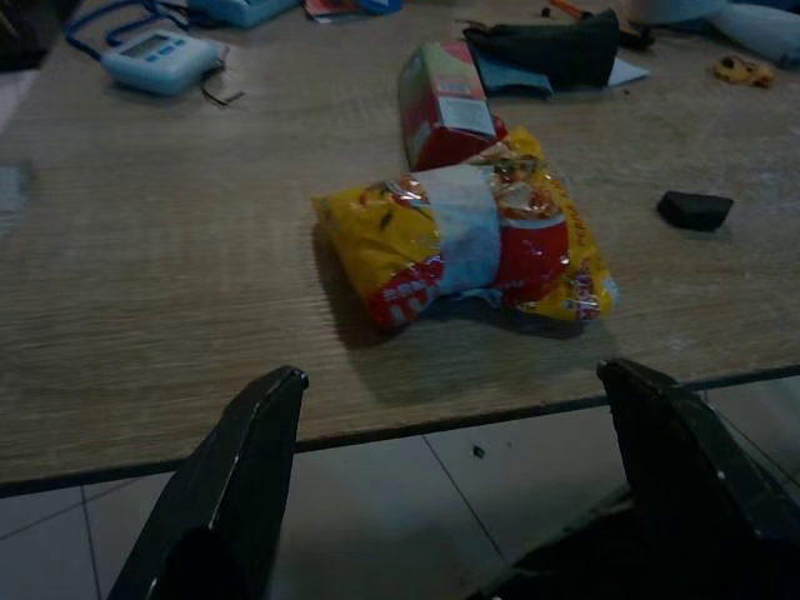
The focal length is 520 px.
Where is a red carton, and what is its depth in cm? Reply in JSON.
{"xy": [448, 121], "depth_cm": 26.4}
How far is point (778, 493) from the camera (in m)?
0.068
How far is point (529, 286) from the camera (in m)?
0.200
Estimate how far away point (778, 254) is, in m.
0.259
